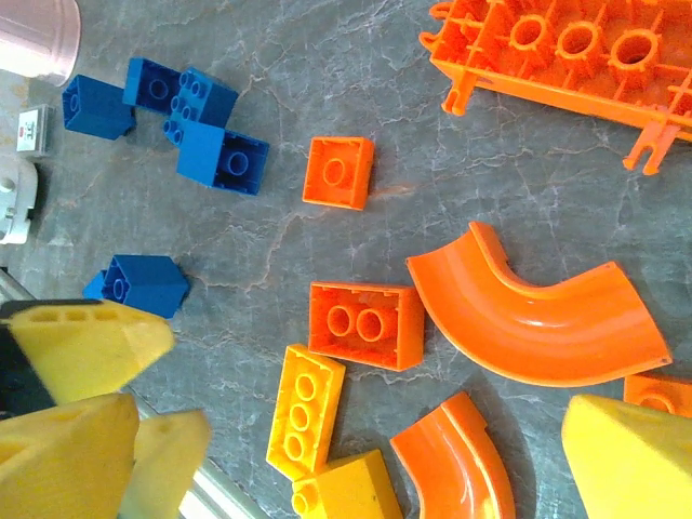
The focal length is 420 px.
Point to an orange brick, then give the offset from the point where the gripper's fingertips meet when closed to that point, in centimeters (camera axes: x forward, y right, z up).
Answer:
[367,325], offset (8.3, 0.7, 0.6)

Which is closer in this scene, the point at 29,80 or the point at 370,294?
the point at 370,294

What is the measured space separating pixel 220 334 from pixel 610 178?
0.740 feet

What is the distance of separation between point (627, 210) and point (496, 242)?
0.043 m

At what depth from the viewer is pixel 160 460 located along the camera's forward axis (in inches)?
4.97

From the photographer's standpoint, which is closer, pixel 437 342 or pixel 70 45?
pixel 437 342

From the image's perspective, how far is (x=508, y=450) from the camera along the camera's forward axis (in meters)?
0.158

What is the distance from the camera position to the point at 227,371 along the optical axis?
26.2 centimetres

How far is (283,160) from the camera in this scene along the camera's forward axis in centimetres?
23.7

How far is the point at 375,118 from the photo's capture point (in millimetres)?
200

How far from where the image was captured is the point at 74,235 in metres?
0.417

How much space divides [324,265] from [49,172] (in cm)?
42.1

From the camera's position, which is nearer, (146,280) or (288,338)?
(288,338)

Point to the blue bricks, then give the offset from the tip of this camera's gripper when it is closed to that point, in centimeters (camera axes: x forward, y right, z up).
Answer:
[196,128], offset (14.2, -8.6, 10.7)

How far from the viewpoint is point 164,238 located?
31.2 cm

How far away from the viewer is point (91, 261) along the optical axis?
390mm

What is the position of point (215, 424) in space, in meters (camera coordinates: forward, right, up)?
(0.268, -0.086, -0.107)

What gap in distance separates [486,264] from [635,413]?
78 mm

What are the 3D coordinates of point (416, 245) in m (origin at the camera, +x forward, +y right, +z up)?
(0.184, 0.029, 0.004)
